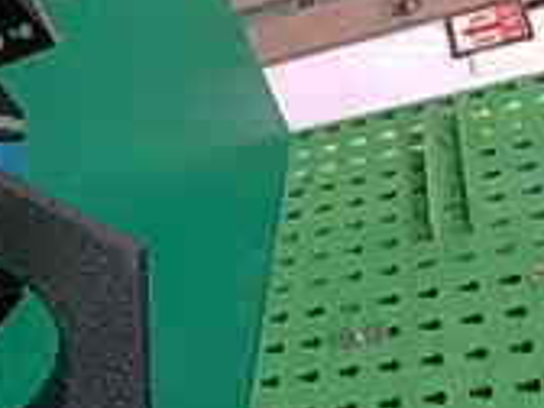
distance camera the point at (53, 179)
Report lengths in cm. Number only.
57.5
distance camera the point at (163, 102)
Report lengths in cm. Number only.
80.3
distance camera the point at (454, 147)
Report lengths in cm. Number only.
104.5
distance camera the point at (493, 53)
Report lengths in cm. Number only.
139.2
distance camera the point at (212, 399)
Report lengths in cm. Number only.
75.3
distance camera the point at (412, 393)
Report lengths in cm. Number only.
76.2
